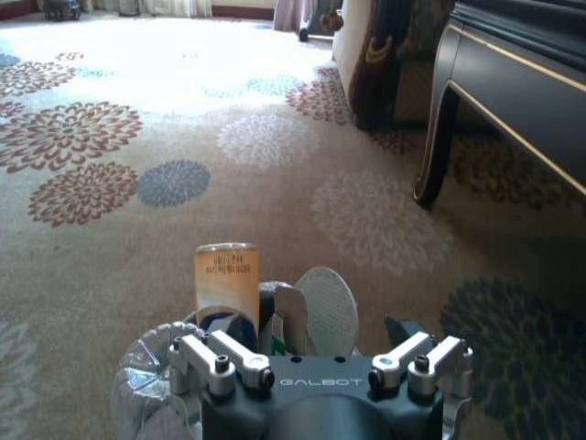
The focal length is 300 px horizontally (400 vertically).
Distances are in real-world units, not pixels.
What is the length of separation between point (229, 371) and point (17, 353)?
28.14 inches

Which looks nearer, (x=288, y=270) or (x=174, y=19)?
(x=288, y=270)

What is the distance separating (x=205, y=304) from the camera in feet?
0.930

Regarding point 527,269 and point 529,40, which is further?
point 527,269

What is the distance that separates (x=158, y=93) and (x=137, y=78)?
301 mm

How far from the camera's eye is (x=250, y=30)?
2910 millimetres

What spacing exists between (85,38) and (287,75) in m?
1.751

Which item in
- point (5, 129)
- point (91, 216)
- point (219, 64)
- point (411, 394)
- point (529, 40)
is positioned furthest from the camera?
point (219, 64)

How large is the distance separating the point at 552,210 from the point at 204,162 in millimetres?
1237

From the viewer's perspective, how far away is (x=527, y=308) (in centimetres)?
71.8

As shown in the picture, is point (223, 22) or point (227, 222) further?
point (223, 22)

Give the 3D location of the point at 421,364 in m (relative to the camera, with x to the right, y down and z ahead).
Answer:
(0.051, 0.043, 0.122)

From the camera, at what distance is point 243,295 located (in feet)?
0.938

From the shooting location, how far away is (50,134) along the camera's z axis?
1.229 meters

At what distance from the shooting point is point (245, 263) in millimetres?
292

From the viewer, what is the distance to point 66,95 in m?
1.521

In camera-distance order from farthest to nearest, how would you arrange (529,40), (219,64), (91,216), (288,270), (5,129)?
(219,64) > (5,129) > (91,216) > (288,270) > (529,40)

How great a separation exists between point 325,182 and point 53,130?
3.809 feet

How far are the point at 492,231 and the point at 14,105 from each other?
2057 mm

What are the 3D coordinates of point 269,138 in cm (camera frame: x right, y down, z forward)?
(-11.7, -28.3, 129.3)

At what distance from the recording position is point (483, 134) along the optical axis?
1.433 meters

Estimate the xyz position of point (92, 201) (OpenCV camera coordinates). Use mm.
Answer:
(-645, -58, 931)

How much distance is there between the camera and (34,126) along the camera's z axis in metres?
1.275
